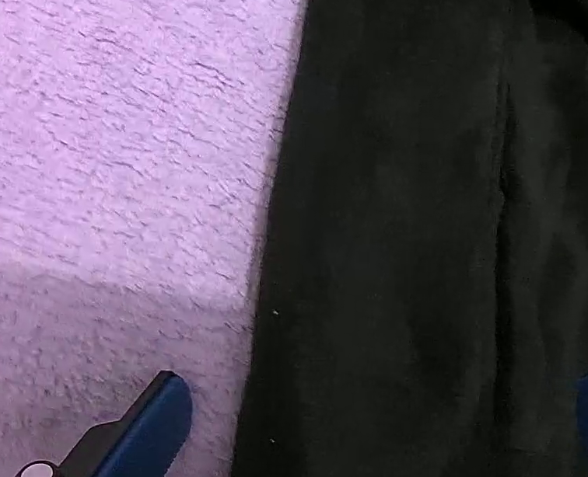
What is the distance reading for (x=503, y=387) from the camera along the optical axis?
0.426ft

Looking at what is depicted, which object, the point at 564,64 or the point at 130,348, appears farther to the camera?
the point at 564,64

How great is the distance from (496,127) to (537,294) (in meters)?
0.063

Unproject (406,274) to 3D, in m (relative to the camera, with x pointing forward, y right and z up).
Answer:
(0.127, 0.030, -0.010)

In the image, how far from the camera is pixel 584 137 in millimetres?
210

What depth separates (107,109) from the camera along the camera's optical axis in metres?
0.114

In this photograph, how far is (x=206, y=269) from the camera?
115 mm

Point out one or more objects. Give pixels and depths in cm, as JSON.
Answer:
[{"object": "large black fleece jacket", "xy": [465, 209], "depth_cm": 14.2}, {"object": "purple bed cover", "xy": [37, 93], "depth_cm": 10.7}]

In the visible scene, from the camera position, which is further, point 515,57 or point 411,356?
point 515,57

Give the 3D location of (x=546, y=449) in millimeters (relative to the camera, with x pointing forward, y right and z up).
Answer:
(128, 78, -68)

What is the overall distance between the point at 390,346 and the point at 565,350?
0.267 feet

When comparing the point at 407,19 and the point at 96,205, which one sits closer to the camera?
the point at 96,205

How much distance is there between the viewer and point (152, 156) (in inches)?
4.58

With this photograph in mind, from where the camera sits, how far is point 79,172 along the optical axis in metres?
0.107

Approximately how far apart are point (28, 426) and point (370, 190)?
0.105 meters

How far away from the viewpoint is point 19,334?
9.3cm

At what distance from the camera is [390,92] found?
144 millimetres

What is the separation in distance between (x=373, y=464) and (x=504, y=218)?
9.6 cm
